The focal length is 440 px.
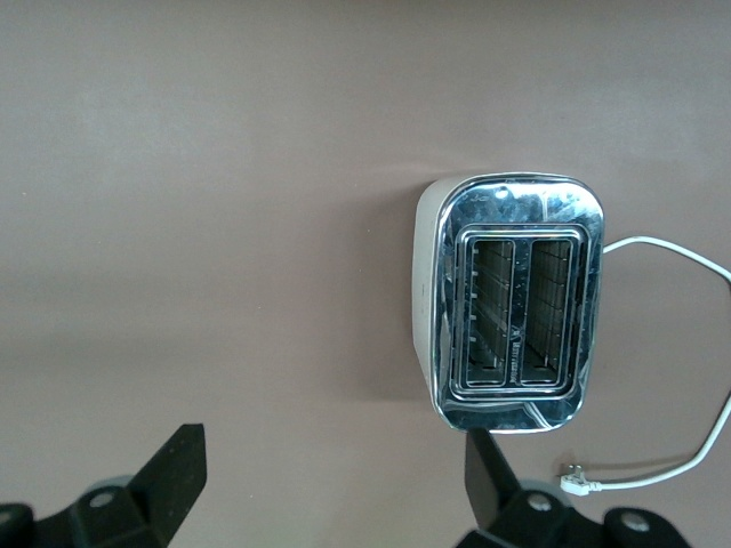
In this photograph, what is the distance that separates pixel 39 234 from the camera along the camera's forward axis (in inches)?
22.06

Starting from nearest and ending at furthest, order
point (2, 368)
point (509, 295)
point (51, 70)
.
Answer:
point (509, 295), point (51, 70), point (2, 368)

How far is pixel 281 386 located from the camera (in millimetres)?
610

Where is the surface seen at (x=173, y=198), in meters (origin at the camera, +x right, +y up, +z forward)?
(-0.246, 0.098, 0.554)

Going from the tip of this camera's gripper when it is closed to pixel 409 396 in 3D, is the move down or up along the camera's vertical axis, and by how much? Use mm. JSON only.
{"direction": "down", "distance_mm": 109}

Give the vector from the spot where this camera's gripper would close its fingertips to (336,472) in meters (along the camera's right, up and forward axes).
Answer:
(-0.036, -0.225, 0.475)

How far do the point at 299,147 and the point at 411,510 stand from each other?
0.542 metres

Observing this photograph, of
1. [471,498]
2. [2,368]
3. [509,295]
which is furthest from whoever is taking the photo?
[2,368]

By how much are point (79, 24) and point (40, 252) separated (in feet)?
0.928

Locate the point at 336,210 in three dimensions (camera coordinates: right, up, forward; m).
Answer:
(-0.041, 0.083, 0.562)

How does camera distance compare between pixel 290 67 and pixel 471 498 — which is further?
pixel 290 67

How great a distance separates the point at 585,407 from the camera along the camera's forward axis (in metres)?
0.625

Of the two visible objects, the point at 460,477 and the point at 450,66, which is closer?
the point at 450,66

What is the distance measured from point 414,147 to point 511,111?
0.127m

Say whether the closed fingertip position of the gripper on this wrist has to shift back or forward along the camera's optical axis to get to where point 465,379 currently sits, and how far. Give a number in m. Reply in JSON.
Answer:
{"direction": "forward", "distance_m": 0.259}

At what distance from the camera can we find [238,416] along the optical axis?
2.027ft

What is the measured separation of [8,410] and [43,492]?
0.440ft

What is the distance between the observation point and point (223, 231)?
0.565m

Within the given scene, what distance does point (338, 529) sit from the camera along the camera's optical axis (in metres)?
0.659

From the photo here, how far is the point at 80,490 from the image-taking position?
0.637 metres

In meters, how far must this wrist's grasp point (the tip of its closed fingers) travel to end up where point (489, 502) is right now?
0.062

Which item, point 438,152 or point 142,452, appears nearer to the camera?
point 438,152

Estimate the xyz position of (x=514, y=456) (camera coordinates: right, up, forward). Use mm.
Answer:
(212, -262, 639)

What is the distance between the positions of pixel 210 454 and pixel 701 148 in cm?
77.5

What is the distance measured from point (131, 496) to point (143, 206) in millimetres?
517

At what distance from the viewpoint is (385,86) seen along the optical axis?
0.533 meters

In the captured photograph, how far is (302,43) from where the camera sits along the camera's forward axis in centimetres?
52.1
